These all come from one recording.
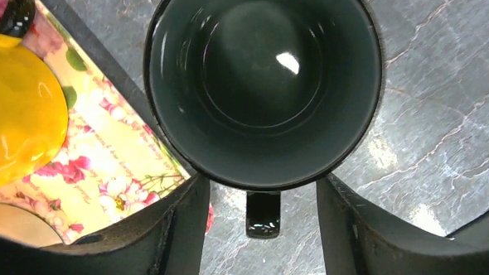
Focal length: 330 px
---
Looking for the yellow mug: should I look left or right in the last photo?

left

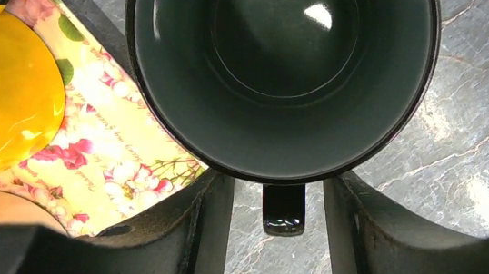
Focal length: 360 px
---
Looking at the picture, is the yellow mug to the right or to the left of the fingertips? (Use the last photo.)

left

